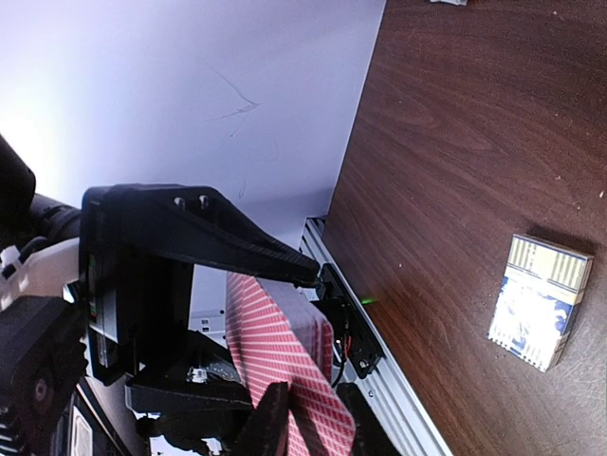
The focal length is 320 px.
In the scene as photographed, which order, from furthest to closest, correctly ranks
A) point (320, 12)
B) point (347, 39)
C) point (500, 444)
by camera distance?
point (347, 39), point (320, 12), point (500, 444)

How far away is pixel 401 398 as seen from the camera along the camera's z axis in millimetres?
356

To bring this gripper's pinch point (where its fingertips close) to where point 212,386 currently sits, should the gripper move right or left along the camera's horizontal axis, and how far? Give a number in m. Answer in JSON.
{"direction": "left", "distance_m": 0.047}

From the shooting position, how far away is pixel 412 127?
35.7 cm

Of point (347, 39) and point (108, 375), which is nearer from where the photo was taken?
point (108, 375)

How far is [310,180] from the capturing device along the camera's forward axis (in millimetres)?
586

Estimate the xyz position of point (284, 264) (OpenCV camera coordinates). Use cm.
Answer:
(-0.9, 1.5, 12.1)

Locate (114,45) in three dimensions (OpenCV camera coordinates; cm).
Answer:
(-28.2, -26.2, 35.8)

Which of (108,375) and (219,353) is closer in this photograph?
(108,375)

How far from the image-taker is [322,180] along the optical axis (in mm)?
593

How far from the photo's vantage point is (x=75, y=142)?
0.422 m

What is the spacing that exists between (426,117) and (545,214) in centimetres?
17.9

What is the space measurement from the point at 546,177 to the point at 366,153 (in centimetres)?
27.5

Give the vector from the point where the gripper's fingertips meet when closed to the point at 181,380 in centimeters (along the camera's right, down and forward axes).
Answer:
(-6.3, 2.0, 4.2)

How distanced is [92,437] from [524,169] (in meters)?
5.473

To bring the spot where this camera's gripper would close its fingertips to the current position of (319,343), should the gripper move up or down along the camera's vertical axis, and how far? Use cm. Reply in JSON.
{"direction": "up", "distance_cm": 2.0}

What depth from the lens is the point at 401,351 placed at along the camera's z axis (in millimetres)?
367

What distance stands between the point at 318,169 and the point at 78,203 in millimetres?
449

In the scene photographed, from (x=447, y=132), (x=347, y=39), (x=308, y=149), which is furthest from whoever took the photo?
(x=308, y=149)

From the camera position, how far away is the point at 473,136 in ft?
0.892

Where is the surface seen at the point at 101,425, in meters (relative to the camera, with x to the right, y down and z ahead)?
(-3.198, 3.070, 3.585)

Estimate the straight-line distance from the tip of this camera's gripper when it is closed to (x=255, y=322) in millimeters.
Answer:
39

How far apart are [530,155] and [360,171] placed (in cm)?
27.1

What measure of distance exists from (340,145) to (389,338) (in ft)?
1.092

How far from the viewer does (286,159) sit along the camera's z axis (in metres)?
0.549

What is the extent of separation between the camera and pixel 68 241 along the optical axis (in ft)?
0.379

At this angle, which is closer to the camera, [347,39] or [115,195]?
[115,195]
